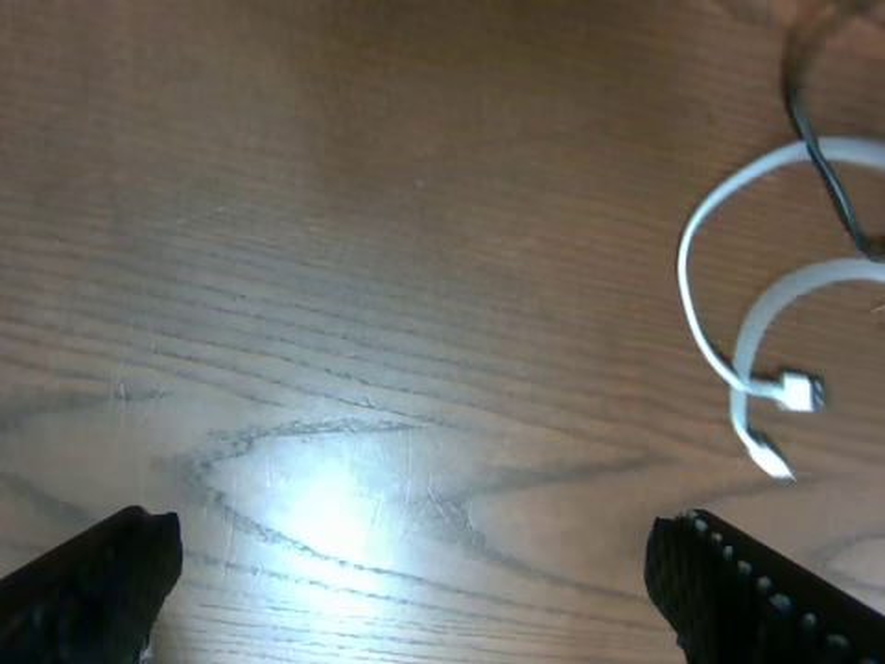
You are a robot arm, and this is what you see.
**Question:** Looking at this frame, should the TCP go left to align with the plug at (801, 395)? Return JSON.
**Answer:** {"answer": false}

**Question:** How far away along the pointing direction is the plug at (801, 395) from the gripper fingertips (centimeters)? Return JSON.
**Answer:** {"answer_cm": 16.3}

